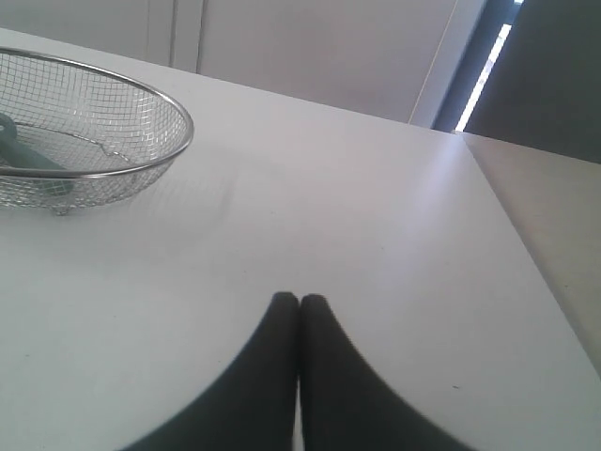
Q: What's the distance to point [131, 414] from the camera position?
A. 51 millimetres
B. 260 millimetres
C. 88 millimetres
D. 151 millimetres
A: B.
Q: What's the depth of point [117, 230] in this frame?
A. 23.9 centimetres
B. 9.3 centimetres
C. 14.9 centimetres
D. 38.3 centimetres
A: D.
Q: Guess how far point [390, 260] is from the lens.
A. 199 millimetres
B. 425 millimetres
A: B.
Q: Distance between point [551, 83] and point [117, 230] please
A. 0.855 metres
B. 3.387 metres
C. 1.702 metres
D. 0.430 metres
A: A.
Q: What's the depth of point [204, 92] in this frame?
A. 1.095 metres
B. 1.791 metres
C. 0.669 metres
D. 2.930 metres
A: C.
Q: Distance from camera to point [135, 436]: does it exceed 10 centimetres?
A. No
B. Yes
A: B.
